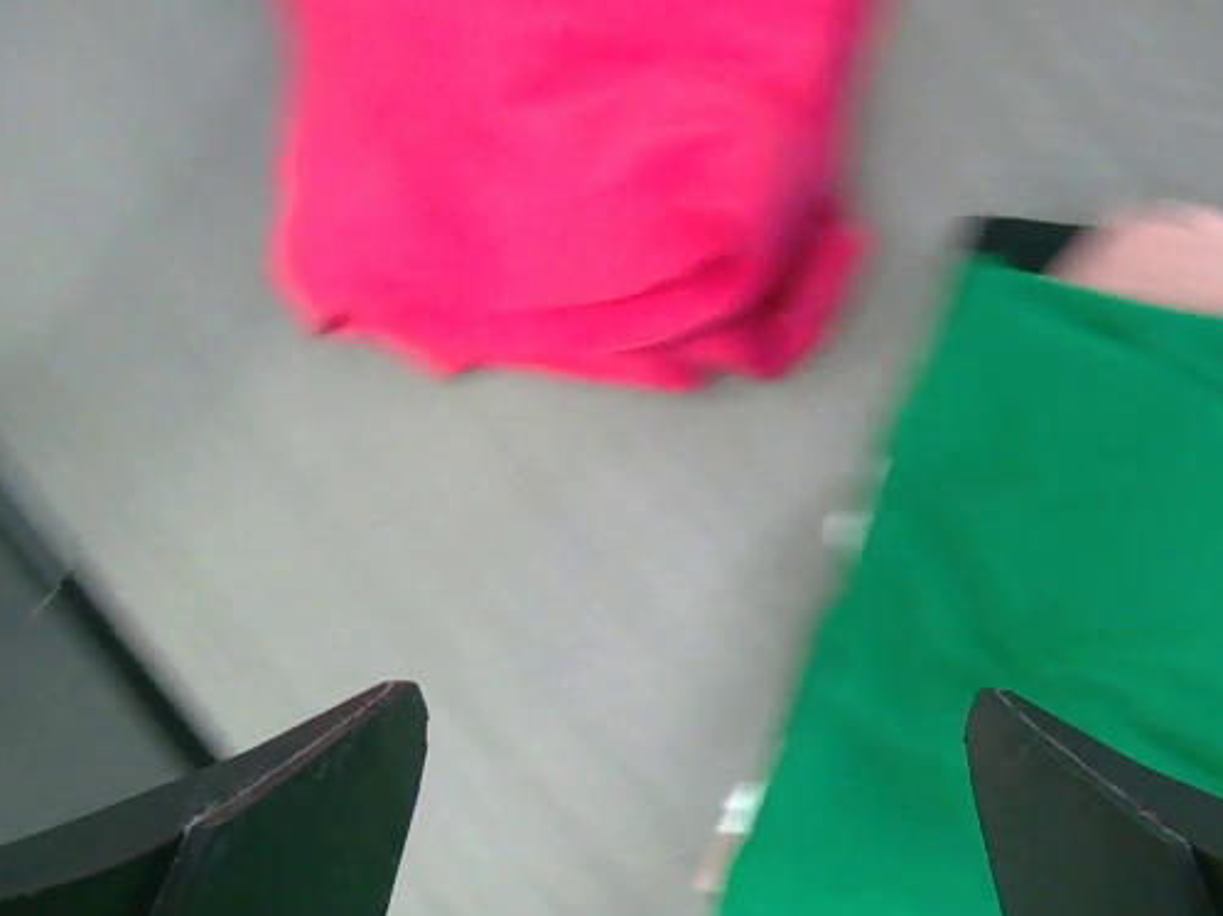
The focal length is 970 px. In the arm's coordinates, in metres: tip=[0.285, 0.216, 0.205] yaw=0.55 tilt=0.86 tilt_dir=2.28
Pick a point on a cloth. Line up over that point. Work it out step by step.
Cloth: pixel (575, 185)
Going straight down, the gripper lands at: (802, 627)
Offset right in the picture ≈ -0.060 m
Offset up in the picture ≈ 0.130 m
Picture right, in the arm's axes = (cos(yaw), sin(yaw)) = (cos(0.55), sin(0.55)) = (0.853, 0.523)
Picture up, in the arm's axes = (-sin(yaw), cos(yaw)) = (-0.523, 0.853)
Move = offset right × picture right + offset up × picture up = -0.060 × (0.853, 0.523) + 0.130 × (-0.523, 0.853) = (-0.119, 0.080) m
Goal = tip + move = (0.285, 0.216) + (-0.119, 0.080) = (0.166, 0.296) m
Length of the move = √((-0.119)² + 0.080²) = 0.143 m
Lined up to begin with (within 0.02 m)? 0.143 ≥ 0.02, so no
